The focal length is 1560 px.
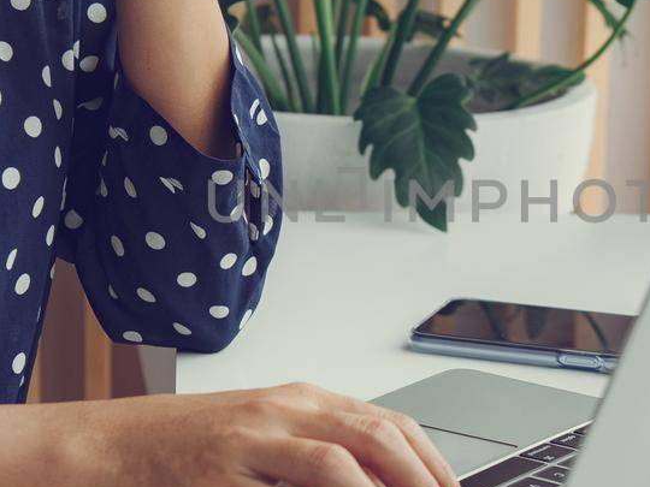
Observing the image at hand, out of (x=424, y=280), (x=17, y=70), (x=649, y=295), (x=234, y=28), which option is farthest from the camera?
(x=234, y=28)

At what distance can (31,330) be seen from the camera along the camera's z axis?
1.00 m

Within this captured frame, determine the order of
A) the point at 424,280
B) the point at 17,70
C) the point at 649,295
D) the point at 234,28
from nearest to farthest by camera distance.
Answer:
the point at 649,295 < the point at 17,70 < the point at 424,280 < the point at 234,28

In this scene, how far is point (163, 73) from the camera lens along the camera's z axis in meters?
0.96

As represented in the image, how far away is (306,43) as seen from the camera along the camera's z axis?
171 centimetres

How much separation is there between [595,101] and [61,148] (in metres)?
0.70

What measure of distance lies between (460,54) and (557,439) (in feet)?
3.15

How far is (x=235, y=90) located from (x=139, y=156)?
7 cm

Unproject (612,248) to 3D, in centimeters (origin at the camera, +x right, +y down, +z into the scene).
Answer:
(23, 0, 123)

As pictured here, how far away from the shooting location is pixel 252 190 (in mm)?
993

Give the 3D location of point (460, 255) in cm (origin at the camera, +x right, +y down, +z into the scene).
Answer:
(11, 1, 121)

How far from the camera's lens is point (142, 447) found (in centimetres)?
69

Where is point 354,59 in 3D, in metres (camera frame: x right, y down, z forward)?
(0.03, -0.20, 1.69)

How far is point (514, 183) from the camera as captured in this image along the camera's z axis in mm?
1449

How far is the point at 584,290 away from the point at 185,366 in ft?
1.02

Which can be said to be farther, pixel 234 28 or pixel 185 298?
pixel 234 28

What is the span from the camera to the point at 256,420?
27.2 inches

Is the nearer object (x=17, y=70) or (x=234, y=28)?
(x=17, y=70)

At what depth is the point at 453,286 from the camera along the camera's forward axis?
112cm

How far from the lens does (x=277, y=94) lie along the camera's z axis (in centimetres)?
166

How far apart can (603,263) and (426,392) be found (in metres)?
0.37

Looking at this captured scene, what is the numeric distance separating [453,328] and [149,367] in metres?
0.45
